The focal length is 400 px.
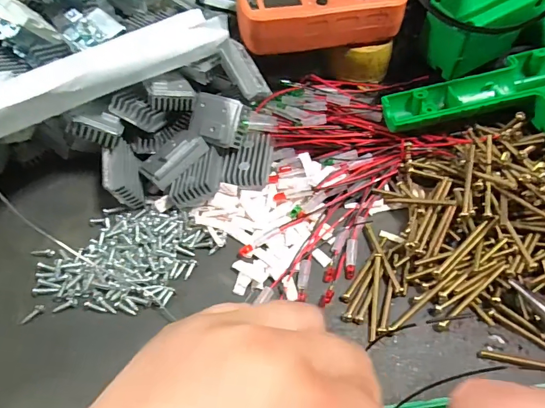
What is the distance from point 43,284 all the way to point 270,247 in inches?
5.70

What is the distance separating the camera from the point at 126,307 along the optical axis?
0.812 ft

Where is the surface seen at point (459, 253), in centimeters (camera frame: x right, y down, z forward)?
(11.7, 3.1, 24.8)

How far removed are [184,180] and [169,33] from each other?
0.102m

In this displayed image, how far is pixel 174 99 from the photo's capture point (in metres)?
0.299

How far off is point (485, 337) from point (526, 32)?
0.837 ft

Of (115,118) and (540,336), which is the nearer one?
(540,336)

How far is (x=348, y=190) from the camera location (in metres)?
0.291

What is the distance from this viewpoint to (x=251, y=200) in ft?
0.940

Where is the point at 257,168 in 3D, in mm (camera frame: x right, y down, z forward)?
(-11, -25, 289)

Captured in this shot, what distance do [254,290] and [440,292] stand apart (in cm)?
11.4

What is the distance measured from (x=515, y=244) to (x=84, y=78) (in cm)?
28.1

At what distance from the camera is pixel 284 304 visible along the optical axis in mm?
147

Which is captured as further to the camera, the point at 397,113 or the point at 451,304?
the point at 397,113

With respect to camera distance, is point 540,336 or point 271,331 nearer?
point 271,331

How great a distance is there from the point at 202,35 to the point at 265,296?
0.187 m

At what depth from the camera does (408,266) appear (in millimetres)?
260

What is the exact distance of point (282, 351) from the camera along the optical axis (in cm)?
11.1

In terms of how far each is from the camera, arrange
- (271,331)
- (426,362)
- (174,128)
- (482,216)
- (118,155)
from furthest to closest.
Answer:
(174,128)
(118,155)
(482,216)
(426,362)
(271,331)

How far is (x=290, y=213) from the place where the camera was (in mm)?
282

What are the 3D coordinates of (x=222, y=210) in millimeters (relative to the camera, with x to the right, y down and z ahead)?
(-35, 5, 281)

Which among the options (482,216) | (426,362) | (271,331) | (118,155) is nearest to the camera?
(271,331)

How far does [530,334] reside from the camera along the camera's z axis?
232 millimetres
